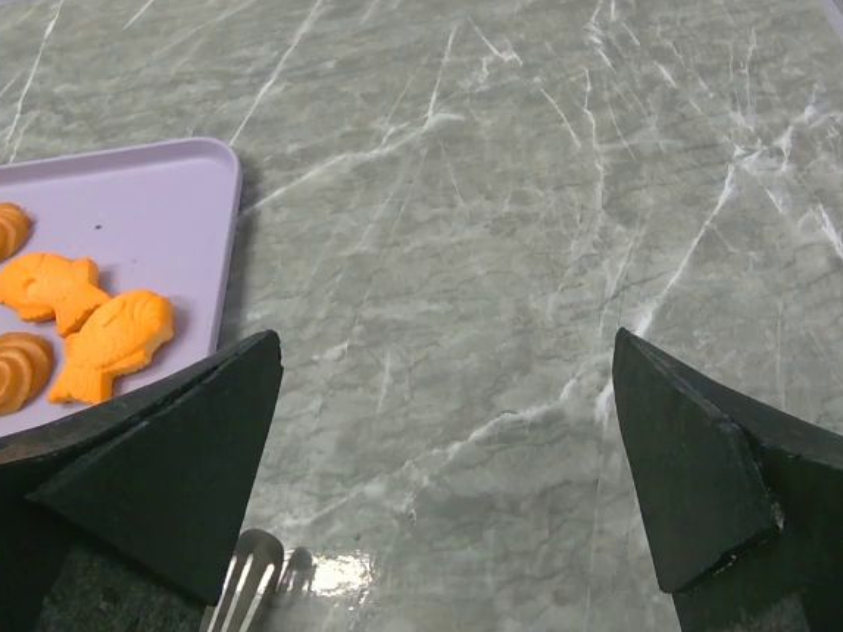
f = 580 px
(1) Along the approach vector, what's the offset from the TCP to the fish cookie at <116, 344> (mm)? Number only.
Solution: 61
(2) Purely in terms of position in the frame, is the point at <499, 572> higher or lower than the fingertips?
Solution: Lower.
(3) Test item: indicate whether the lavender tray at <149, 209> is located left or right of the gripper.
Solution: left
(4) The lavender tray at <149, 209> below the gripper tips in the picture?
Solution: No.
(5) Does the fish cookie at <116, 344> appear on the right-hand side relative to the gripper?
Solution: No.
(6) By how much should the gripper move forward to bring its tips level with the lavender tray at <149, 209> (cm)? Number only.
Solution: 15.5
